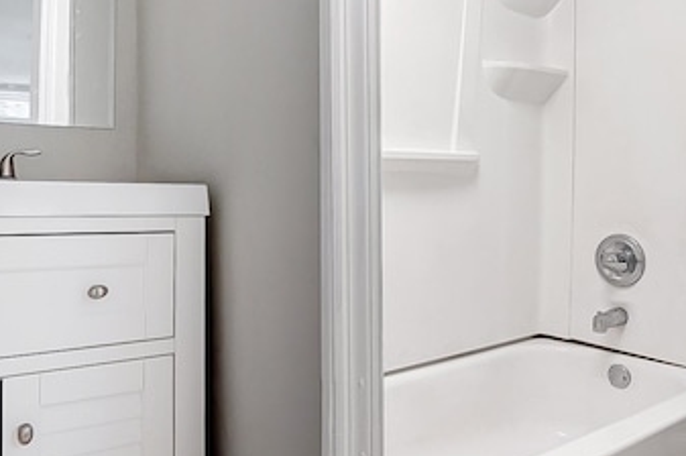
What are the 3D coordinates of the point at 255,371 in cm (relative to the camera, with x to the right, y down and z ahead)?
(-17, 28, 124)

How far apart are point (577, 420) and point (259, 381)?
161 cm

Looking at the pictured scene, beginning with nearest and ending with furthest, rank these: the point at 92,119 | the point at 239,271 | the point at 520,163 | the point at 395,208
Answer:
the point at 239,271, the point at 92,119, the point at 395,208, the point at 520,163

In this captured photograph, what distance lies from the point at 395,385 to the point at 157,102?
116cm

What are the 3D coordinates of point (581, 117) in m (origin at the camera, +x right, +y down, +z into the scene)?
(0.96, -0.45, 2.49)

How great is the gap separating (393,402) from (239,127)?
1173mm

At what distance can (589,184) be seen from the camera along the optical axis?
2.48m

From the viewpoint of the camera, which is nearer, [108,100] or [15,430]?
[15,430]

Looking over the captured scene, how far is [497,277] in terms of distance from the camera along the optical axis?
2.46 m

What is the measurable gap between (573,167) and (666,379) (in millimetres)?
861

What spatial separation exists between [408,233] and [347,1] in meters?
1.27

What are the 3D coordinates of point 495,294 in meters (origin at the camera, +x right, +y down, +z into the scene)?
(0.60, 0.25, 2.46)

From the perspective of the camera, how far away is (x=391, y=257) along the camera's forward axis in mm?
2138

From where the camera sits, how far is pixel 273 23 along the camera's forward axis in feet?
3.74

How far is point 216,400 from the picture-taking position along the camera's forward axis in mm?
1380

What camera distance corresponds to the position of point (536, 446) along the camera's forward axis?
232 cm

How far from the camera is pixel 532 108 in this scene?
2559mm

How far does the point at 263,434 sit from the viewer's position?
1.22 m

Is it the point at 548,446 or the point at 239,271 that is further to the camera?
the point at 548,446

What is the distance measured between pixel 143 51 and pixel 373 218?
3.33 feet

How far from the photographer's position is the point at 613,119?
7.83ft

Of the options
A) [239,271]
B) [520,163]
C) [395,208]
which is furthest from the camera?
[520,163]
